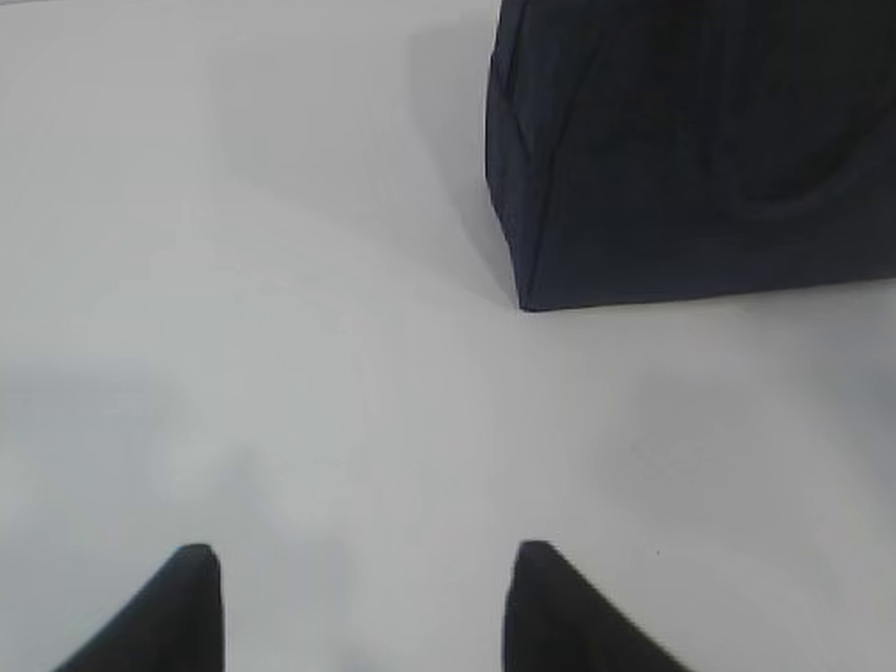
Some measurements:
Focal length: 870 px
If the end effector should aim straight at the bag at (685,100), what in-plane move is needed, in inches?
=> 4.1 inches right and 2.2 inches up, then it's aligned.
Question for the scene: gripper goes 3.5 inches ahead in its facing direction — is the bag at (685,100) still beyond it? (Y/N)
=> Y.
